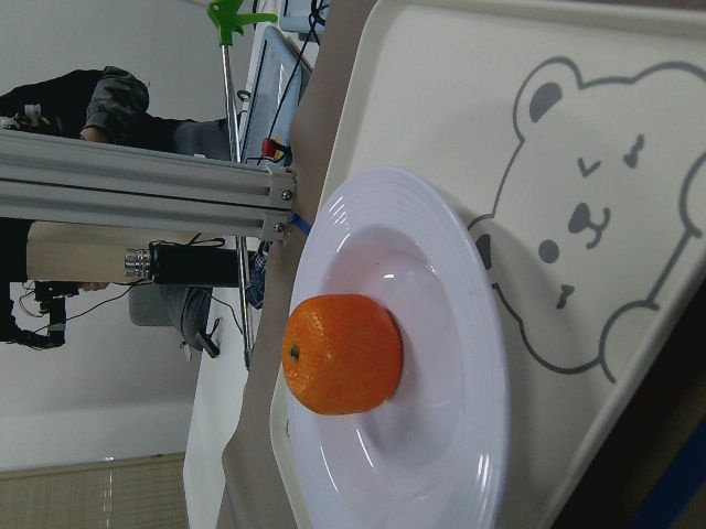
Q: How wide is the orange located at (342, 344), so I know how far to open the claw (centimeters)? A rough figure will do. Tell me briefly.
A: Edge to edge, the orange located at (342, 344) spans 7 cm.
